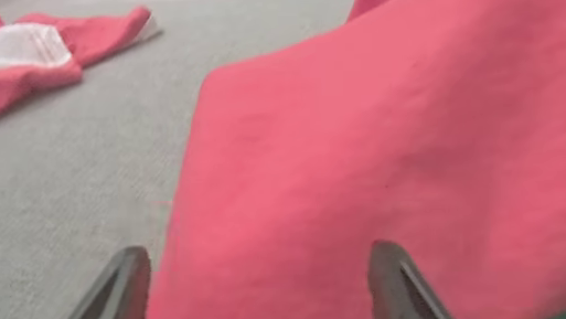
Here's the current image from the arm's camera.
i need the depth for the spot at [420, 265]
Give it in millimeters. 115 mm.
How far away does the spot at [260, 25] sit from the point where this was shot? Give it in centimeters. 35.4 cm.
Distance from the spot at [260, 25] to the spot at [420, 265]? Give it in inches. 10.4 in.
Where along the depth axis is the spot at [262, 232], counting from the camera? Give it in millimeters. 115 mm.
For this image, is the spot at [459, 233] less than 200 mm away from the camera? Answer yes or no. Yes.
